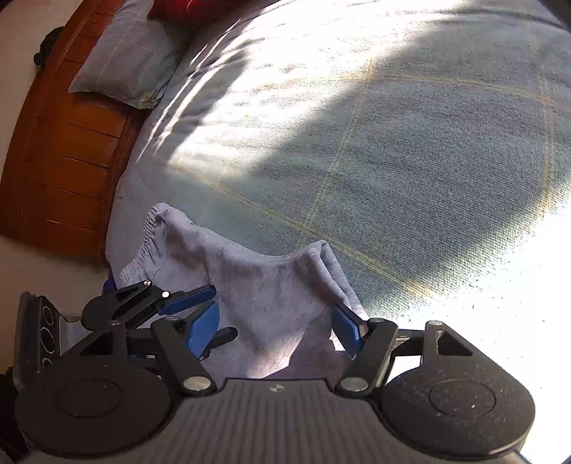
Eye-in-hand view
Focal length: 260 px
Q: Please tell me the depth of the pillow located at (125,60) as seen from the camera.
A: Approximately 626 millimeters
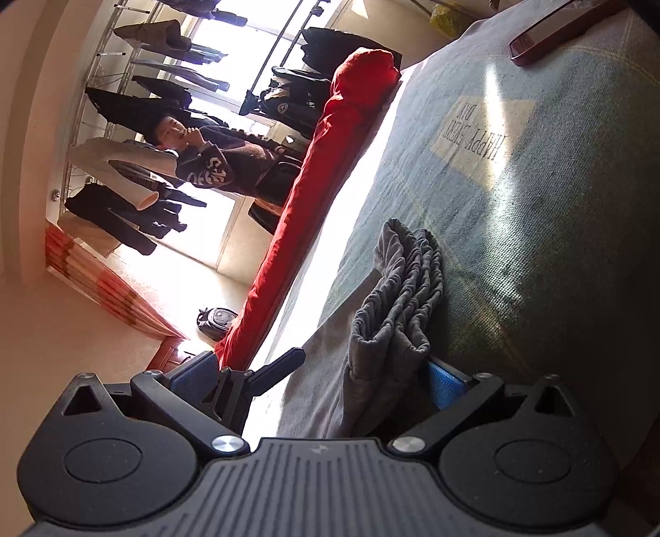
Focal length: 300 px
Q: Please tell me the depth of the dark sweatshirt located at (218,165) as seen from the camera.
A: Approximately 1306 millimeters
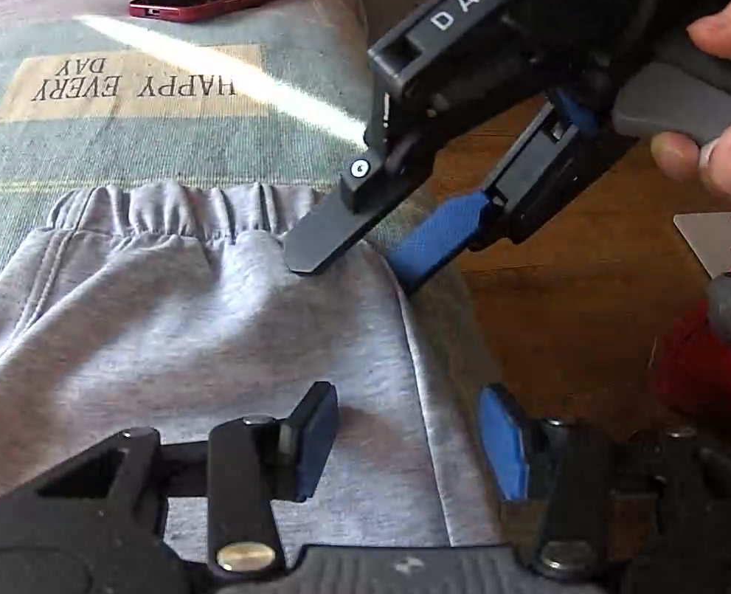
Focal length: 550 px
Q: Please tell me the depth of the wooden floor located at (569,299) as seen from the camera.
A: Approximately 933 millimeters
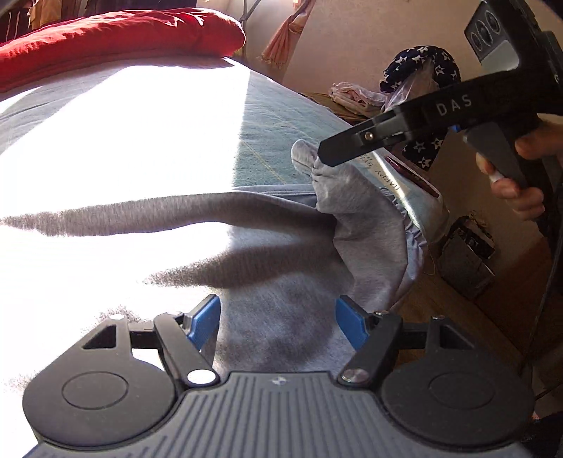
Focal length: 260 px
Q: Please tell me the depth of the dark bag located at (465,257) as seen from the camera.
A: Approximately 1196 millimeters
